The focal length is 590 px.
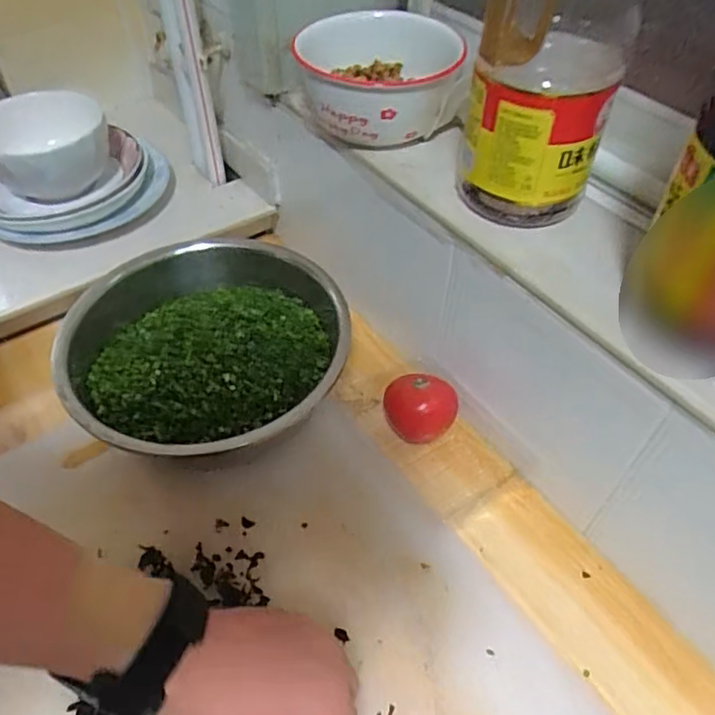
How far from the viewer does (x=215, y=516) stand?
50.1cm

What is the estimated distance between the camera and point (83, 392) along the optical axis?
20.33 inches

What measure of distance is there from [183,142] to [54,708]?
2.505 feet

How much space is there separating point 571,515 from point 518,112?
1.091 ft

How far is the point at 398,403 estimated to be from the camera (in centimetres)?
54.0

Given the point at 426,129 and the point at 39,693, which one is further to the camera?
the point at 426,129

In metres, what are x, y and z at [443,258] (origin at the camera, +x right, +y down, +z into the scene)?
(0.072, -0.084, 0.494)

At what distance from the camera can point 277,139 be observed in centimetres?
68.6

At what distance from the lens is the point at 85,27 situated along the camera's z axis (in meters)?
0.998

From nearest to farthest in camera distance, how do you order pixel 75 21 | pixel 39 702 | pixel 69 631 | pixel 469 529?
pixel 69 631
pixel 39 702
pixel 469 529
pixel 75 21

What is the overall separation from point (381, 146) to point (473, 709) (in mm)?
446

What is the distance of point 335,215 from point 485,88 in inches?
13.32

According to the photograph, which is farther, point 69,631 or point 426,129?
point 426,129

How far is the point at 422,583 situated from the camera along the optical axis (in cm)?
46.2

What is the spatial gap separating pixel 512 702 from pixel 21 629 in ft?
1.047

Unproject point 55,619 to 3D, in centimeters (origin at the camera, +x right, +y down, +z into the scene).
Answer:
(-14.2, 12.3, 27.5)

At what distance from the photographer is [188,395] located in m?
0.510

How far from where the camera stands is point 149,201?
69.3cm

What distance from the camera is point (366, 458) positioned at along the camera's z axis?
517 mm

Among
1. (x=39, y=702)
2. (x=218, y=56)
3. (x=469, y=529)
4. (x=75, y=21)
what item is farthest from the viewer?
(x=75, y=21)

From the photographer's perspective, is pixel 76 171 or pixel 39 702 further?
pixel 76 171

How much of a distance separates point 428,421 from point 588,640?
0.209 m

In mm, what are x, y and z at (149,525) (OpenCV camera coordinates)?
(-177, 143, 500)
